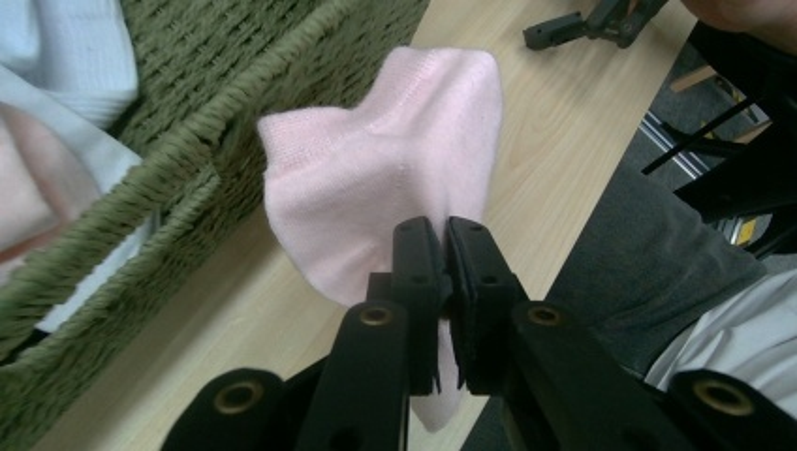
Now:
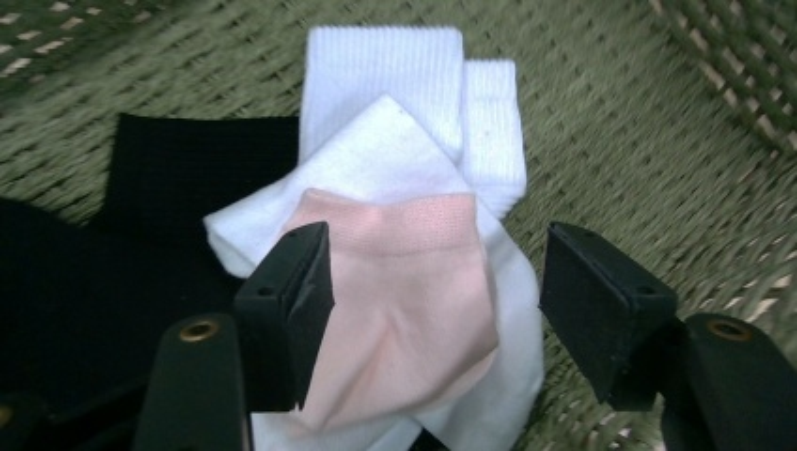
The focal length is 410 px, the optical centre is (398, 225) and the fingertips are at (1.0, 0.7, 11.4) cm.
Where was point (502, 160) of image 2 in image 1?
[111, 73]
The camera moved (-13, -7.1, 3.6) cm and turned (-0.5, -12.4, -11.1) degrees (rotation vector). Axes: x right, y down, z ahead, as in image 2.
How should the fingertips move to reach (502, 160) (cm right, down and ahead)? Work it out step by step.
Same point in image 1: (111, 73)
Lens distortion: small
With the camera's turn undone = (111, 73) rotated by (0.5, 12.4, 11.1) degrees = (256, 46)
Parallax in x = 256 - 502 = -246 px
Pixels from centre = 256 - 398 = -142 px
Depth = (focal length * move right - pixels from centre * move ahead) / parallax = (410 * (-13) - (-142) * 3.6) / (-246) = (-5330 - (-511.2)) / (-246) = -4818.8 / (-246) = 19.6 cm
Right of the camera = (x - centre x) * depth / focal length = (502 - 398) * 19.6 / 410 = 5.0 cm
Down from the camera = (y - centre y) * depth / focal length = (160 - 225) * 19.6 / 410 = -3.1 cm
From the fingertips = (right, down, depth) - fingertips = (5.0, -3.1, 19.6) - (1.0, 0.7, 11.4) = (4.0, -3.8, 8.2) cm
If I closed now, would that point be between the fingertips? no
